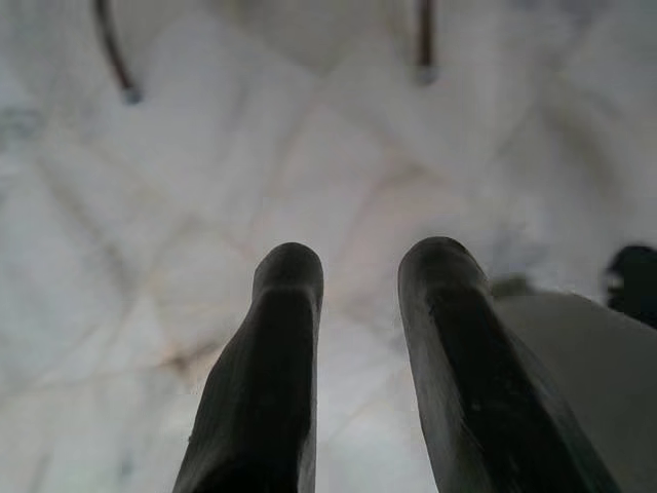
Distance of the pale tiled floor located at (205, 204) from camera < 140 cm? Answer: Yes
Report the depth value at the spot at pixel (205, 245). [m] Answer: About 0.615 m
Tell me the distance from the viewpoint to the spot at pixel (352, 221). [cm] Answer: About 57.8 cm
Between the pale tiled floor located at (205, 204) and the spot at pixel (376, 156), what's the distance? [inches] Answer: About 10.0 in
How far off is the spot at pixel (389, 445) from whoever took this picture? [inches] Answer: About 23.1 in
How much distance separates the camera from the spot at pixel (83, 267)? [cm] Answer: About 67.1 cm
